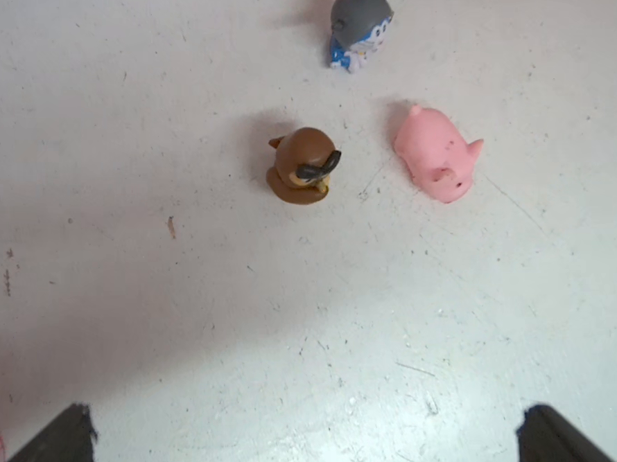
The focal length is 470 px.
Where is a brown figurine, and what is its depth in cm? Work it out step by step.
Position in the image: (305, 151)
Edges: (301, 204), (306, 128)
Apparent size = √((306 − 301)² + (204 − 128)²) = 76 px
Physical size ≈ 3.2 cm
Distance = focal length × physical size ÷ apparent size = 470 × 3.2 ÷ 76 = 19.8 cm
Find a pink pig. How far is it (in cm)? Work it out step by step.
Position in the image: (435, 151)
Edges: (399, 130), (473, 178)
Apparent size = √((473 − 399)² + (178 − 130)²) = 88 px
Physical size ≈ 4.2 cm
Distance = focal length × physical size ÷ apparent size = 470 × 4.2 ÷ 88 = 22.4 cm
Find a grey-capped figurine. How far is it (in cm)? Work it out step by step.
Position in the image: (360, 12)
Edges: (332, 8), (388, 28)
Apparent size = √((388 − 332)² + (28 − 8)²) = 59 px
Physical size ≈ 2.8 cm
Distance = focal length × physical size ÷ apparent size = 470 × 2.8 ÷ 59 = 22.3 cm
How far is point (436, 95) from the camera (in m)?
0.262
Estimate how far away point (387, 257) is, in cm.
23.6
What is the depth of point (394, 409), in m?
0.221
